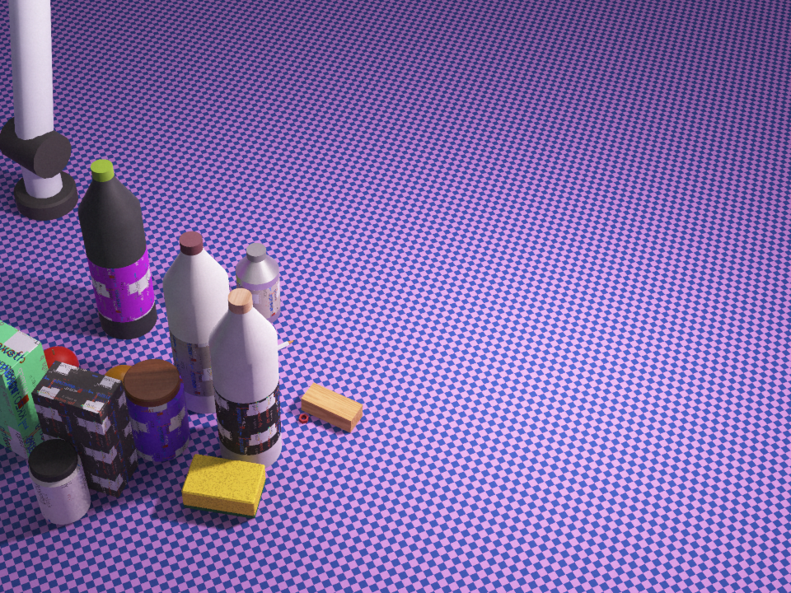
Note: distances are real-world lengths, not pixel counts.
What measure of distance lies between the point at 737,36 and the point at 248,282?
131.8 centimetres

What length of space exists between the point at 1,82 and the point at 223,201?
1.860 feet

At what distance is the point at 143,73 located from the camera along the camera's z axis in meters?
2.23

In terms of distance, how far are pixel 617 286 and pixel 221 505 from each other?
76.7 cm

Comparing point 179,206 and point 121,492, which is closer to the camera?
point 121,492

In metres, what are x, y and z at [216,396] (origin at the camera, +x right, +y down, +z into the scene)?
(-0.239, 0.133, 1.501)

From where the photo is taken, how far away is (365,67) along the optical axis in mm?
2287

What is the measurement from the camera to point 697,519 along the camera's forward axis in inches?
61.79

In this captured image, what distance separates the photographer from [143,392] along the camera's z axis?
1.50 metres

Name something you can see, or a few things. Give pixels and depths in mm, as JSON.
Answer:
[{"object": "bottle", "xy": [194, 317], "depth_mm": 1506}]

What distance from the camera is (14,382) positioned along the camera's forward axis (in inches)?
58.14

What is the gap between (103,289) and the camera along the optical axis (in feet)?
5.49

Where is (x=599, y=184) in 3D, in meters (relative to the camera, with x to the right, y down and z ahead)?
(0.374, -0.205, 2.064)

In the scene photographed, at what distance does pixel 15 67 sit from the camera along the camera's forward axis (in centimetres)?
175.9

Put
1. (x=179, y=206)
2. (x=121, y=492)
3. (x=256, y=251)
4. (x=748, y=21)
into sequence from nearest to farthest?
1. (x=121, y=492)
2. (x=256, y=251)
3. (x=179, y=206)
4. (x=748, y=21)

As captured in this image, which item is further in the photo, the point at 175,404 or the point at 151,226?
the point at 151,226

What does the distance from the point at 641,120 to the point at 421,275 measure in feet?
2.06

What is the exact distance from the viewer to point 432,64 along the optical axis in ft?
7.56
